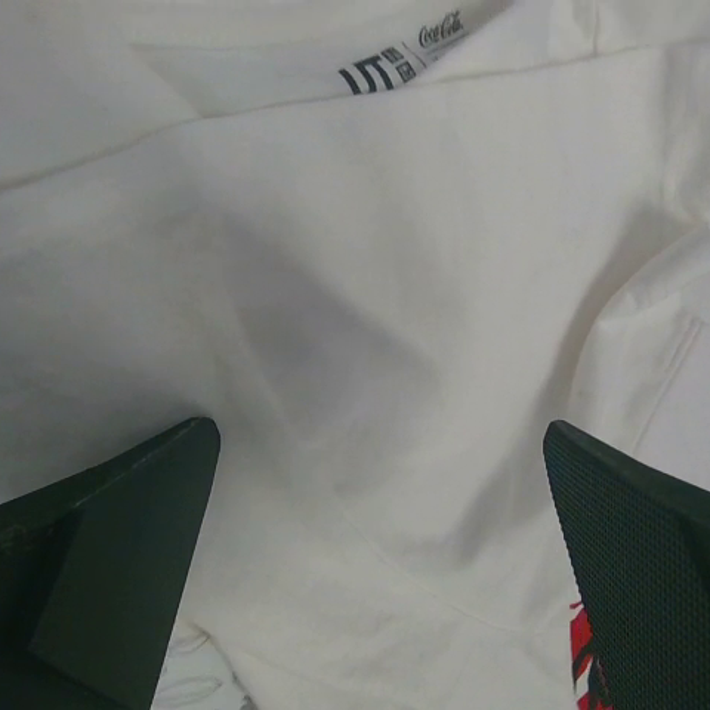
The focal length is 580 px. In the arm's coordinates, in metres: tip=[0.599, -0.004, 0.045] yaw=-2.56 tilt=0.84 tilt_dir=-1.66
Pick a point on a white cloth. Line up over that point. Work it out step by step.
White cloth: pixel (370, 281)
Spot straight below the gripper: (328, 404)
Error right in the picture: about 0.012 m
Error up in the picture: about 0.035 m
Picture right, in the arm's axes = (cos(yaw), sin(yaw)) = (cos(-2.56), sin(-2.56)) = (-0.836, -0.549)
Picture up, in the arm's axes = (-sin(yaw), cos(yaw)) = (0.549, -0.836)
Move = error right * picture right + error up * picture up = 0.012 * (-0.836, -0.549) + 0.035 * (0.549, -0.836) = (0.009, -0.036) m
Goal = tip + move = (0.599, -0.004) + (0.009, -0.036) = (0.608, -0.040) m
Distance to move = sqrt(0.009^2 + (-0.036)^2) = 0.037 m
Lined up already (within 0.02 m)? 0.037 >= 0.02, so no
